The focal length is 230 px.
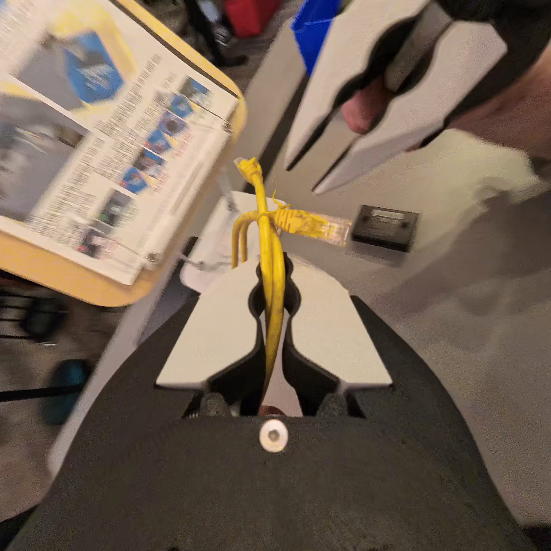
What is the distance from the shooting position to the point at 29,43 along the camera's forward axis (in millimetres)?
243

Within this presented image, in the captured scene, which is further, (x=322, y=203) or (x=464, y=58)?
(x=322, y=203)

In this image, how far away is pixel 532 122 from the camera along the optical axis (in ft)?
0.603

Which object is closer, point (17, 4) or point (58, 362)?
point (17, 4)

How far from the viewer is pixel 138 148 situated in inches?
10.91

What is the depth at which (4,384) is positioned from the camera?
1760 millimetres

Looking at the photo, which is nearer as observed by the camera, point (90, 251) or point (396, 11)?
point (396, 11)

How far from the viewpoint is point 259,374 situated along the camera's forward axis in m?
0.076

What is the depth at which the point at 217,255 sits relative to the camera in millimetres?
455

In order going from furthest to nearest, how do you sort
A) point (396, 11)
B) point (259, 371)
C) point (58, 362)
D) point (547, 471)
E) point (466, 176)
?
point (58, 362) > point (466, 176) > point (547, 471) > point (396, 11) > point (259, 371)

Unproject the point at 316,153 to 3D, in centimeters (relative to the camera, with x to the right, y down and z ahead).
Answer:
(8.2, -24.2, 46.0)

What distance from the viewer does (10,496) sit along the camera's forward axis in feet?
4.572

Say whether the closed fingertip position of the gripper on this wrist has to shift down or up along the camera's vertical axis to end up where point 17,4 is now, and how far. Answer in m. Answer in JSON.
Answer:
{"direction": "up", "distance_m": 0.273}

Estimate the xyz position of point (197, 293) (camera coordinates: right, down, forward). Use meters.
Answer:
(-0.154, 0.035, 0.456)

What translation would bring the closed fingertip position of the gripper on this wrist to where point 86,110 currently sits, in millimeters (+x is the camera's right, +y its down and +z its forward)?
(-212, -175, 117)

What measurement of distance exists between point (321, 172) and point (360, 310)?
416 mm

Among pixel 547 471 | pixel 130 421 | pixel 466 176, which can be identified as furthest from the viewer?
pixel 466 176

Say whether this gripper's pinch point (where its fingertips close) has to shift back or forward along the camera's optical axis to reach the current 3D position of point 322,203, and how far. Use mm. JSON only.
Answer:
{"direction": "forward", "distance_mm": 276}

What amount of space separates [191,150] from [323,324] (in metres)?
0.302

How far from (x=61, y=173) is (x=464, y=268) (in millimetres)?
498

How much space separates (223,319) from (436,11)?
0.583ft

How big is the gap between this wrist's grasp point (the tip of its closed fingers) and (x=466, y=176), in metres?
0.377

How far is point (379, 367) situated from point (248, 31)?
9.883ft

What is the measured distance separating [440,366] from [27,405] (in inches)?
96.56

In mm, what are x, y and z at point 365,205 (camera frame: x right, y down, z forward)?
(142, -110, 363)

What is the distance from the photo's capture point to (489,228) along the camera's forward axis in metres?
0.312

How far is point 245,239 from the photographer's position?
0.189 m
